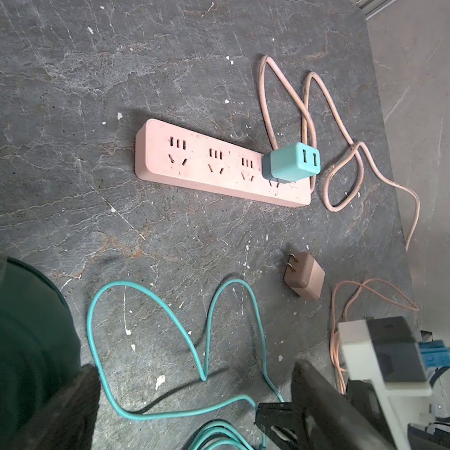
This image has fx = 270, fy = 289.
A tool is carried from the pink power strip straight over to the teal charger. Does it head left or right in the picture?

right

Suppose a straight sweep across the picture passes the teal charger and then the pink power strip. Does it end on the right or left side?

left

